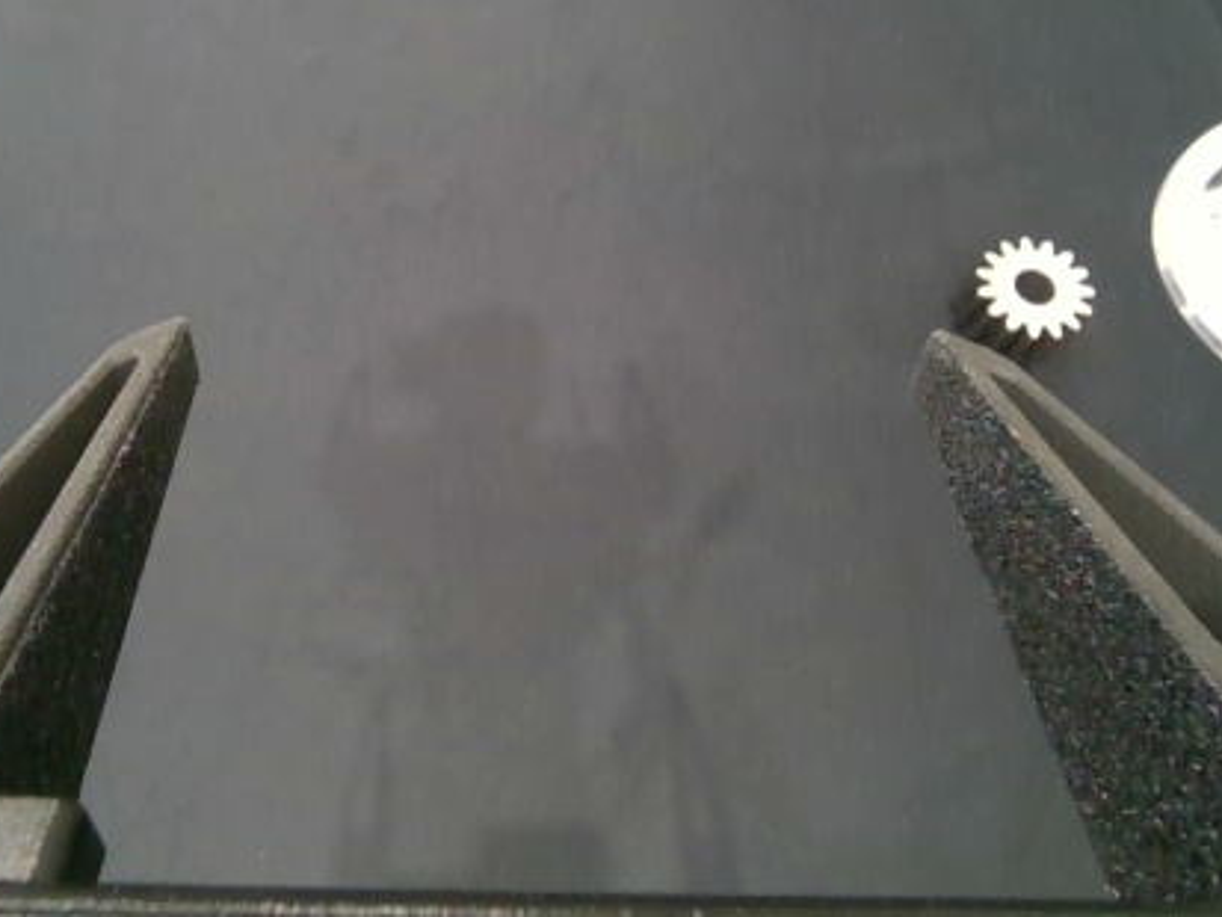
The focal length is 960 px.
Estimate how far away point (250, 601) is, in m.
0.353
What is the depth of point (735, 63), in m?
0.436
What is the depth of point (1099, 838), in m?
0.087
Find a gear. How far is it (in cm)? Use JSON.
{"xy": [1025, 297], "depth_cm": 36.7}
